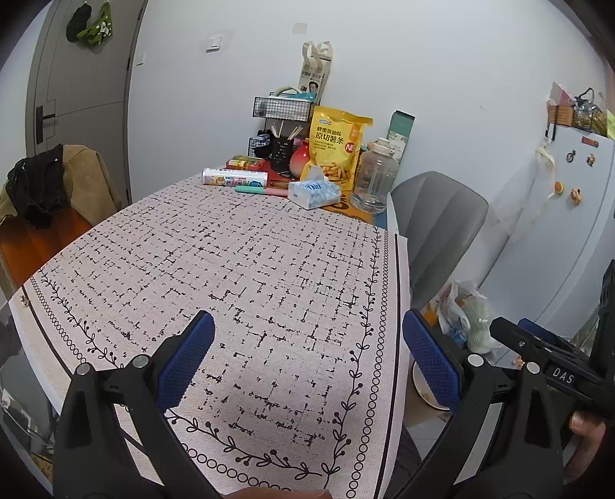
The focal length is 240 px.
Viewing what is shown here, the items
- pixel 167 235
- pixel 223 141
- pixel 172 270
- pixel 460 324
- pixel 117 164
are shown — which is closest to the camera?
pixel 172 270

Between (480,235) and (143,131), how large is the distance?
2.239m

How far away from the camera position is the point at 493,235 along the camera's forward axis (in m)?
0.971

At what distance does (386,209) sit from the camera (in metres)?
0.777

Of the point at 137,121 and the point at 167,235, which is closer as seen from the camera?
the point at 167,235

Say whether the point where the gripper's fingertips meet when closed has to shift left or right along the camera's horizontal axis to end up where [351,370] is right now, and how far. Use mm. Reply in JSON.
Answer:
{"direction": "right", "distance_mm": 58}

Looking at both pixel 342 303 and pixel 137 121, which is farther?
pixel 137 121

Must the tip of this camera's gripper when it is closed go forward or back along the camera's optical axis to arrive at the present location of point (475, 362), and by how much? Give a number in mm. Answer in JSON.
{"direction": "back", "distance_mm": 68}

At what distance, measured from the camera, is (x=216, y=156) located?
1212mm

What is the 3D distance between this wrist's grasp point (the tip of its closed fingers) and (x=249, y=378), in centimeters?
17.4

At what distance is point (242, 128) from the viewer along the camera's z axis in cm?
109.6

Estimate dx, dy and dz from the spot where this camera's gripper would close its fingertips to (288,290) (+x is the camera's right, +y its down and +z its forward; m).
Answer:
(-0.030, 0.037, 0.244)

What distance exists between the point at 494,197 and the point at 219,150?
1485 millimetres

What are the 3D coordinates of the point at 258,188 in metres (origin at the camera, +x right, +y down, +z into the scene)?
(-0.141, -0.168, 0.669)

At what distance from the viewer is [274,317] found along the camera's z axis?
324 millimetres

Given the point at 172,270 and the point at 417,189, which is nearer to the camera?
the point at 172,270

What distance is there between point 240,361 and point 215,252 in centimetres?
22.5

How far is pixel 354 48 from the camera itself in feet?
2.475

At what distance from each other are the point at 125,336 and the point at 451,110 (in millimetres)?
1256

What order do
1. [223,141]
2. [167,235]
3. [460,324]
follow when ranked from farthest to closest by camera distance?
[223,141]
[460,324]
[167,235]

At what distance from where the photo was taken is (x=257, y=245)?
1.509 feet

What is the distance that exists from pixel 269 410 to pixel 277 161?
914 millimetres

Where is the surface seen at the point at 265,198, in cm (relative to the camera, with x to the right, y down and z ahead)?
(-11.7, -13.6, 65.4)

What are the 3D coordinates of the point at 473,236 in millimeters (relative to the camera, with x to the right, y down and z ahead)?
(556, -33, 647)

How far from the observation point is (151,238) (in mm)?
406

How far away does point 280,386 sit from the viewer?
0.238 metres

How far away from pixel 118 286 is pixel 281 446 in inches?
13.06
